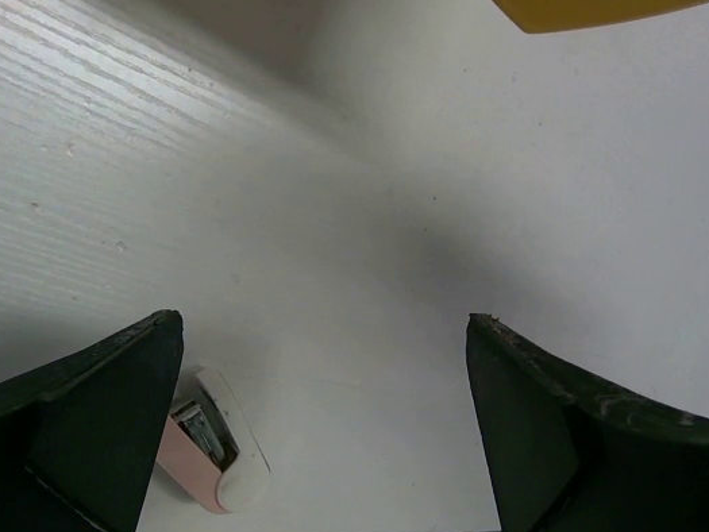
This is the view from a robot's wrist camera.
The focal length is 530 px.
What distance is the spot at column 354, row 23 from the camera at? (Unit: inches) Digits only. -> 10.3
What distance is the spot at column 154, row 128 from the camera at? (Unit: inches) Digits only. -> 8.4
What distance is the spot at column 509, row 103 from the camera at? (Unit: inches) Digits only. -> 13.4
